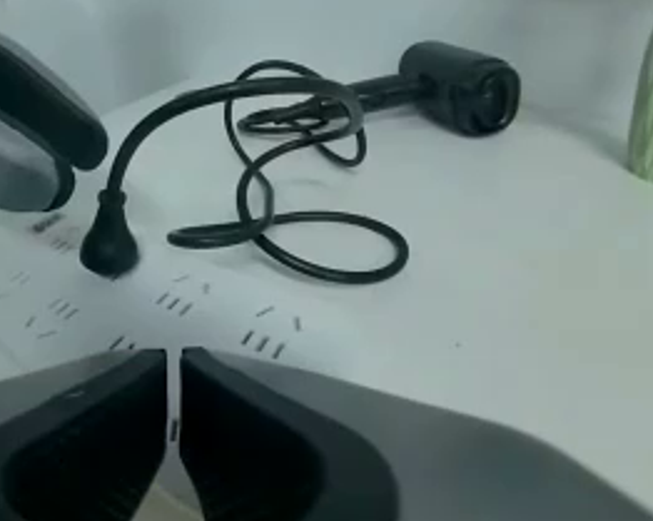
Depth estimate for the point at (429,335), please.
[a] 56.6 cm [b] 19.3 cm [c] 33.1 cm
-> b
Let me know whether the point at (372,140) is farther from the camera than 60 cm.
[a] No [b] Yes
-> a
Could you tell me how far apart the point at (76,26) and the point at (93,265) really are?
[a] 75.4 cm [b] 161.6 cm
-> a
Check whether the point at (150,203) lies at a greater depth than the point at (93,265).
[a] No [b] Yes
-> b
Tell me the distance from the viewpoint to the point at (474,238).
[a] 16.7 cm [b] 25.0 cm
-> b
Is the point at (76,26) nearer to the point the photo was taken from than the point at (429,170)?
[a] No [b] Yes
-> a
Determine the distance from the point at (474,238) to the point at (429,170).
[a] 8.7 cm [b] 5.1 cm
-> a
